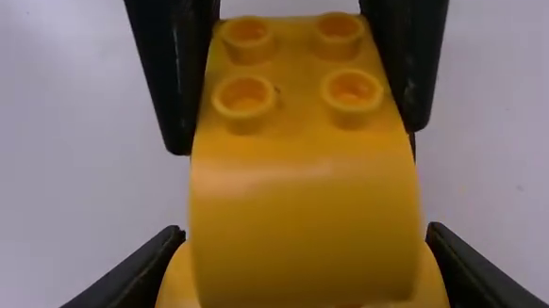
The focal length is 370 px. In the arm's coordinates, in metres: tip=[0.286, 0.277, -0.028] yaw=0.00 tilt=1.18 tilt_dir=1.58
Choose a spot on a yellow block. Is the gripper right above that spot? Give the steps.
Yellow block: pixel (305, 205)
Spot straight below the gripper: (305, 246)
Offset right in the picture ≈ 0.001 m
Offset up in the picture ≈ -0.011 m (measured parallel to the ground, though from here the point appears above the landing spot)
Picture right, in the arm's axes = (cos(yaw), sin(yaw)) = (cos(0.00), sin(0.00)) = (1.000, 0.000)
Picture up, in the arm's axes = (-sin(yaw), cos(yaw)) = (0.000, 1.000)
Move = offset right * picture right + offset up * picture up = 0.001 * (1.000, 0.000) + (-0.011) * (0.000, 1.000) = (0.001, -0.011) m
New position = tip + move = (0.286, 0.277) + (0.001, -0.011) = (0.287, 0.266) m
Distance to move = sqrt(0.001^2 + (-0.011)^2) = 0.011 m
Lined up (within 0.02 m)? 0.011 < 0.02, so yes
